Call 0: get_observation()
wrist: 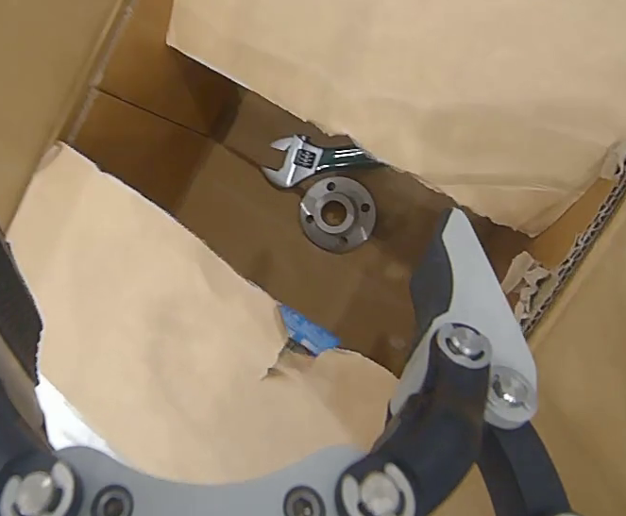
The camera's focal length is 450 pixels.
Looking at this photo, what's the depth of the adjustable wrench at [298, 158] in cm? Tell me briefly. 36.2 cm, roughly.
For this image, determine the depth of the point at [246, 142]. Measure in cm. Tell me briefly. 37.1 cm, roughly.
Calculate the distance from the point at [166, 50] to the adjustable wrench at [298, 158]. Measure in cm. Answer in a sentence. They're about 13.8 cm apart.
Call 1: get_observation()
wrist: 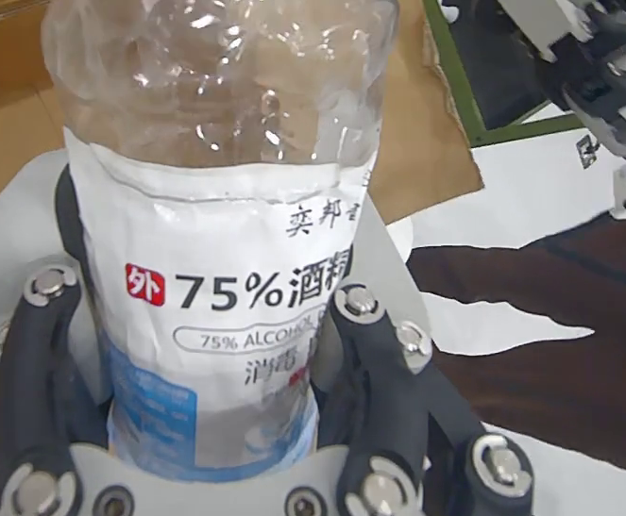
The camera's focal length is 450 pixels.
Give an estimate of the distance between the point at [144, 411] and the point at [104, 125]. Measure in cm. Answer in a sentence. The distance is about 6.2 cm.
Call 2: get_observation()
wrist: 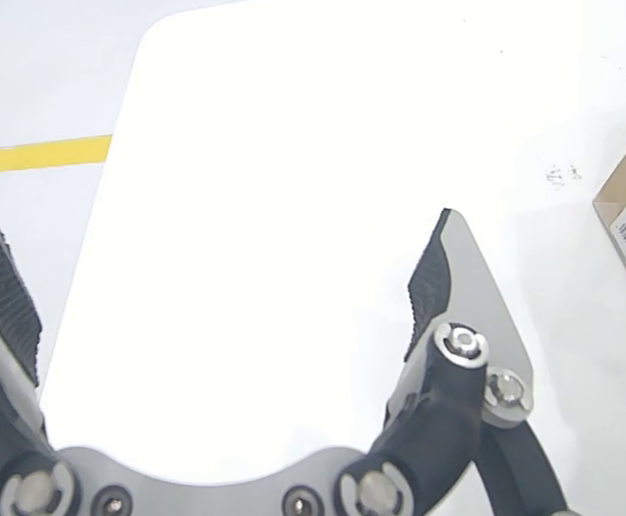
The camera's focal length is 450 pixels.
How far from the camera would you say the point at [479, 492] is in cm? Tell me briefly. Roughly 30.6 cm.
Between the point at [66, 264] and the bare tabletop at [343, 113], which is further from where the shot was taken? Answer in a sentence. That would be the point at [66, 264].
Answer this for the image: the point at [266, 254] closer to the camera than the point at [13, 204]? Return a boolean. True
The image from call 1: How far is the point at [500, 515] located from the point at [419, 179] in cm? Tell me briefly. 29.4 cm
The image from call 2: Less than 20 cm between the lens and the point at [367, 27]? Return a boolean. False
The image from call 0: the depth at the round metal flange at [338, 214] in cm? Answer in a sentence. The round metal flange at [338, 214] sits about 36.2 cm away.
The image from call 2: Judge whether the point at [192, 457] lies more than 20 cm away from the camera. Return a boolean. True
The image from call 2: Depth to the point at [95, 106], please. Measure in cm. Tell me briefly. About 129.5 cm.
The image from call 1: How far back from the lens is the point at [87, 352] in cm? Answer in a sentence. The point at [87, 352] sits about 8.5 cm away.
